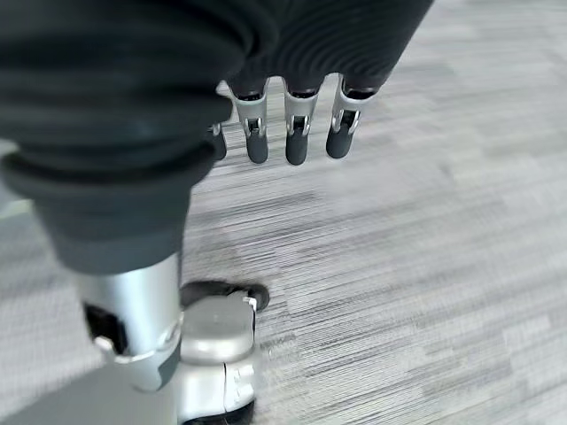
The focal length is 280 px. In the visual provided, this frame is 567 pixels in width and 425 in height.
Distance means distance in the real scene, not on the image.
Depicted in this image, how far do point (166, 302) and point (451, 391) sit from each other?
727 mm

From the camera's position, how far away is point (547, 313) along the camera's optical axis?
64.1 cm

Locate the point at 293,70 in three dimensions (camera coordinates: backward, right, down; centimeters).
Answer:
(-8.7, 0.7, -4.8)

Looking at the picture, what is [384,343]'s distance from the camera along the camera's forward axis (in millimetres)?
581

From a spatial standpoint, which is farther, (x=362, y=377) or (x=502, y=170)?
(x=502, y=170)

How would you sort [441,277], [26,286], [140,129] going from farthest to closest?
[441,277], [26,286], [140,129]

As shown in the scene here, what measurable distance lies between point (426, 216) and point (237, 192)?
16.89 inches

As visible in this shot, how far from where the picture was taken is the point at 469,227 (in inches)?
25.65

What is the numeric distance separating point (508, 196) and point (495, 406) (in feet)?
1.544

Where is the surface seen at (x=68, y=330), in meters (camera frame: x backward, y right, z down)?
(-0.492, -0.352, 0.184)

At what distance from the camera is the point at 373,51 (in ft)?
0.264

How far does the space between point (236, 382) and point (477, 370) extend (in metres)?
0.619

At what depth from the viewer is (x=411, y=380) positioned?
0.577 metres

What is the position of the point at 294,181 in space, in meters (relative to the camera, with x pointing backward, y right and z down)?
(-0.587, 0.051, -0.093)

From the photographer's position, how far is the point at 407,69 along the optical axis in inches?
26.53

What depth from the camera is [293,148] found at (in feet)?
0.599

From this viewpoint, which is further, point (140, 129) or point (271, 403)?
point (271, 403)

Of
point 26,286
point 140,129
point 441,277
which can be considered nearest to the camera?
point 140,129

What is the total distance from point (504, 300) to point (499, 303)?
1.6 cm

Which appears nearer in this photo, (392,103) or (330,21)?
(330,21)

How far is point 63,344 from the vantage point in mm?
488

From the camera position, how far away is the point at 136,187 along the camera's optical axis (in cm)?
5.3

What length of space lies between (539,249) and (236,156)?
2.427 feet
